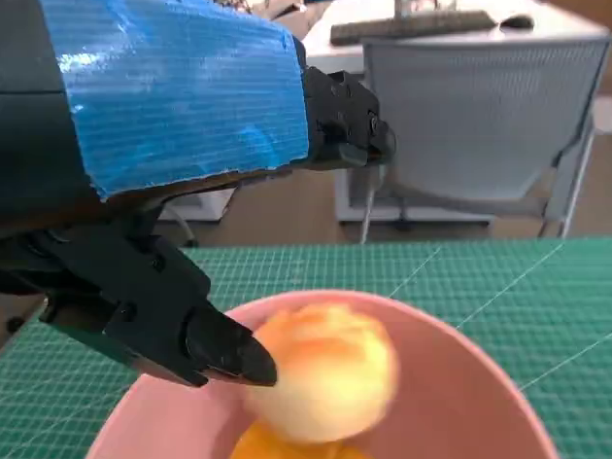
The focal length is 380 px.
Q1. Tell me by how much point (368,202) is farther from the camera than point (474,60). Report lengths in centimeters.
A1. 33.4 cm

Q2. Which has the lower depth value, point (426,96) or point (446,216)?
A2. point (426,96)

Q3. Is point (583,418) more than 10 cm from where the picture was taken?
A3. yes

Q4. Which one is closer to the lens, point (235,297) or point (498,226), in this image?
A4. point (235,297)

